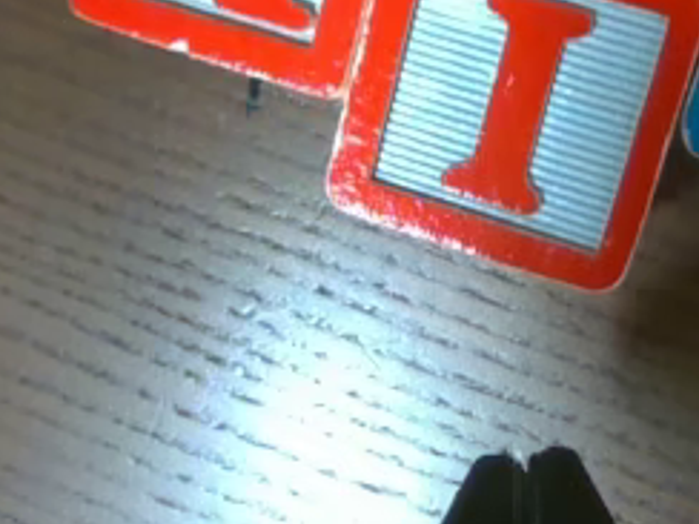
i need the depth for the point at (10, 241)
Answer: approx. 14 cm
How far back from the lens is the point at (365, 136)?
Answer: approx. 9 cm
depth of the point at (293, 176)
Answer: approx. 12 cm
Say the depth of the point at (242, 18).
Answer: approx. 9 cm
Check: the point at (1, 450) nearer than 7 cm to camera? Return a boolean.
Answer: false
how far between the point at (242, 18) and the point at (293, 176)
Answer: approx. 4 cm
